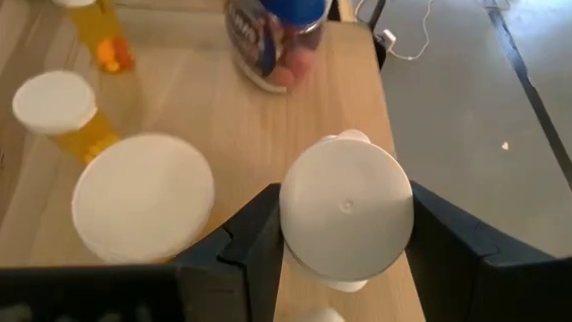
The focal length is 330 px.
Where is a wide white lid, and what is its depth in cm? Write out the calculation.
Pixel: (141, 204)
Edges: (73, 198), (213, 198)
Apparent span = 213 - 73 = 140 px
Actual span ≈ 4.5 cm
Depth = focal length × actual span / apparent span = 330 × 4.5 / 140 = 10.6 cm
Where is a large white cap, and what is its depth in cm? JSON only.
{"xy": [55, 104], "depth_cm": 12.6}
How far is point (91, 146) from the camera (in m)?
0.16
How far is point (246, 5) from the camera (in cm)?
17.0
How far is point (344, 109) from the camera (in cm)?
22.3
